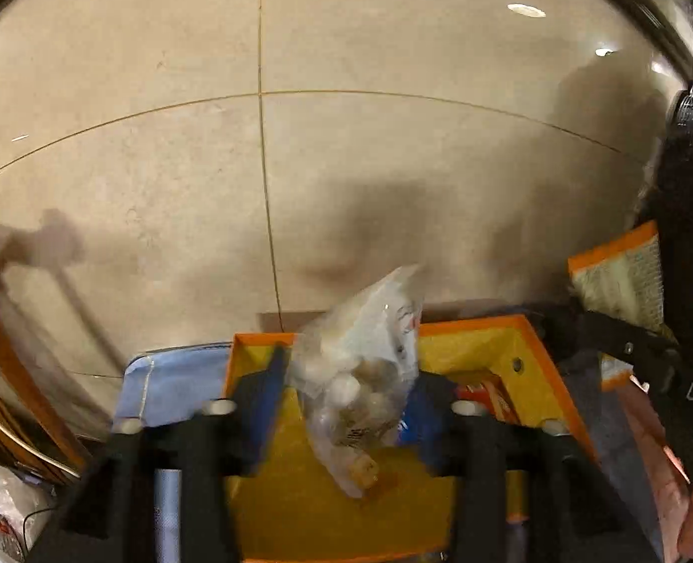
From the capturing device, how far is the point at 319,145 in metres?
0.22

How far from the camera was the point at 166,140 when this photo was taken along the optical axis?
195 millimetres

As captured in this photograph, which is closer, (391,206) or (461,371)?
(391,206)

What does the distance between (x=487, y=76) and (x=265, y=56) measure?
0.576ft

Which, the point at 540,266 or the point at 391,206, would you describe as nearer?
the point at 391,206

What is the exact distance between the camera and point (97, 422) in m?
0.47

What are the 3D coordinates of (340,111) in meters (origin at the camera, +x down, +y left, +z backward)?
(-0.128, 0.004, -0.207)

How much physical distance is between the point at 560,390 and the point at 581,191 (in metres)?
0.24

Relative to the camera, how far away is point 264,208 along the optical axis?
25.5cm

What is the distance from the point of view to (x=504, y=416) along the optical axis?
31.8 cm

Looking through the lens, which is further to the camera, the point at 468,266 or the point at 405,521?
the point at 468,266

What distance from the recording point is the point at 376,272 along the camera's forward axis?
1.042 feet

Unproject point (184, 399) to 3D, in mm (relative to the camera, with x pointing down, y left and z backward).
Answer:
(148, 202, -325)

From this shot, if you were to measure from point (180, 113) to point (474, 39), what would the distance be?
9.31 inches

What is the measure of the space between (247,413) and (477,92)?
0.880 feet

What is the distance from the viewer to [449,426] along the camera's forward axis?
0.257 ft

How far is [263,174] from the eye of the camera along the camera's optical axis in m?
0.23

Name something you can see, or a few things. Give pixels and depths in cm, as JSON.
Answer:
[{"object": "beige tiled wall", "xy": [396, 145], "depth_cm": 23.2}, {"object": "open orange box", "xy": [561, 395], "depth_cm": 25.9}]
